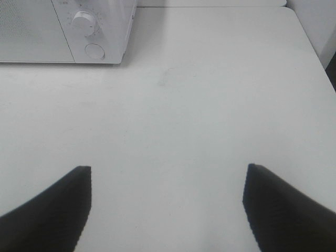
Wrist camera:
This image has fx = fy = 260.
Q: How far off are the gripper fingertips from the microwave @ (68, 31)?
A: 433 mm.
